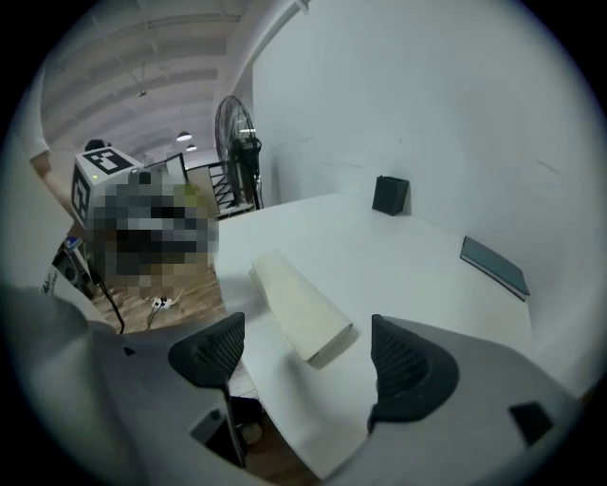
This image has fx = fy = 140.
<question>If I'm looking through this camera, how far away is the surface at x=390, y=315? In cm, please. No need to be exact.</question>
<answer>17cm.</answer>
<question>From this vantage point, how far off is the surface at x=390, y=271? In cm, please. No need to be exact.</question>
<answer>24cm.</answer>
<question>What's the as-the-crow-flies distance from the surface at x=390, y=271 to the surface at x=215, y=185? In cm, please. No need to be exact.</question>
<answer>302cm.</answer>
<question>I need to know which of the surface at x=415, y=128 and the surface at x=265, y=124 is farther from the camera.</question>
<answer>The surface at x=265, y=124.</answer>
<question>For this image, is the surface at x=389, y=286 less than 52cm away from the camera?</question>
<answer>Yes.</answer>
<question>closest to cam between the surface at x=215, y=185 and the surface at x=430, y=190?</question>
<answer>The surface at x=430, y=190.</answer>
